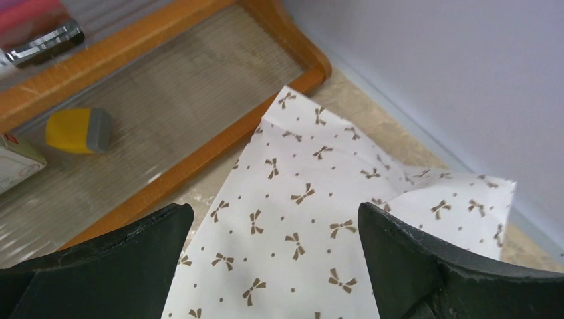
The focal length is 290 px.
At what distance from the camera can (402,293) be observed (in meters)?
0.095

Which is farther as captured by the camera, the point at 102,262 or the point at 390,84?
the point at 390,84

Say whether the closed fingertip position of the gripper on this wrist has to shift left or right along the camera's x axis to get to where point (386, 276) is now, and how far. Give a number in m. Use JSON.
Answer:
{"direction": "right", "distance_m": 0.046}

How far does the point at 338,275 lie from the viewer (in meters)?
0.183

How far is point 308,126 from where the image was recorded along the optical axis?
10.24 inches

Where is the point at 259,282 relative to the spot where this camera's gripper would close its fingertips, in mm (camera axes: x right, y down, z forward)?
(-11, 58, 47)

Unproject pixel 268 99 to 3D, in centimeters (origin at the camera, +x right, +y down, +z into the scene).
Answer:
(-2.0, -7.2, 32.6)

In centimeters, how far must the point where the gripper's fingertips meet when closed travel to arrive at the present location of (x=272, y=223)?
6.2

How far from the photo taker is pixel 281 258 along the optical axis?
0.196m

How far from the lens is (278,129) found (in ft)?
0.830

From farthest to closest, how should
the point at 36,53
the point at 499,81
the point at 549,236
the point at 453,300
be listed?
the point at 549,236
the point at 499,81
the point at 36,53
the point at 453,300

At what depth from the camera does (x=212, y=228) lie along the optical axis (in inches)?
8.78

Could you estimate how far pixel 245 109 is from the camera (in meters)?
0.345

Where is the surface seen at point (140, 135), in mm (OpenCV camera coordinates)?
(-166, -30, 324)

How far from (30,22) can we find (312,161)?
0.653 feet

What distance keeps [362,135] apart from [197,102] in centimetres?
20.1

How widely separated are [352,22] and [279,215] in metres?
0.262

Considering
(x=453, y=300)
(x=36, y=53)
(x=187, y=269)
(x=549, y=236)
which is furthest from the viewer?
(x=549, y=236)

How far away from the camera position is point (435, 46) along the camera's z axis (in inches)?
11.18

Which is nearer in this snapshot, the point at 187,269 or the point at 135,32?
the point at 135,32

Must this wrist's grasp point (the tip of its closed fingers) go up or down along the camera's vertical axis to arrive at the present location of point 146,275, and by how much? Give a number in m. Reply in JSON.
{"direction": "down", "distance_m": 0.018}

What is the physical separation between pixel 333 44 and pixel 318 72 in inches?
3.24

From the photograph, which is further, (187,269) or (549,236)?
(549,236)

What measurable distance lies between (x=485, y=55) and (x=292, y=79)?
0.662ft

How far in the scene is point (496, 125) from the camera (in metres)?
0.294

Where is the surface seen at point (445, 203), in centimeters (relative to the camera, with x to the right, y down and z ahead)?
(12.2, 3.1, 21.7)

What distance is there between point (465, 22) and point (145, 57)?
1.139ft
